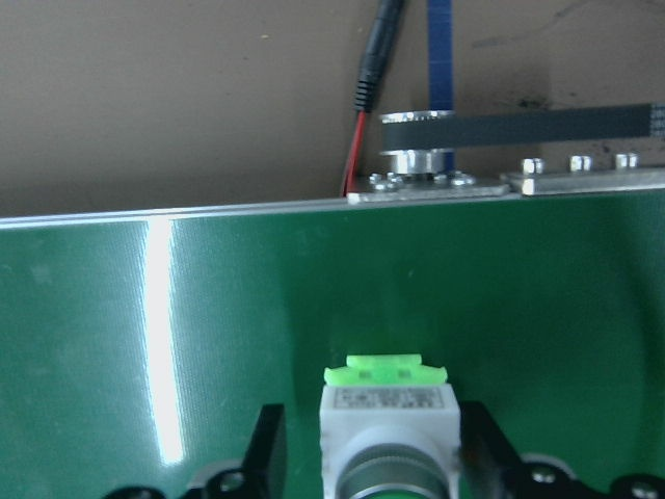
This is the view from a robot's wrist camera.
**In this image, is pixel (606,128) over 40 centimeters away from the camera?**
Nope.

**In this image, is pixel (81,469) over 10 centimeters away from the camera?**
Yep.

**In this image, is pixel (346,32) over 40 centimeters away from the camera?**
Nope.

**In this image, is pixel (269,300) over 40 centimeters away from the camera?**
Nope.

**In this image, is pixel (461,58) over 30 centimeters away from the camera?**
Nope.

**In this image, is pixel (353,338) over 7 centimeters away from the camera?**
Yep.

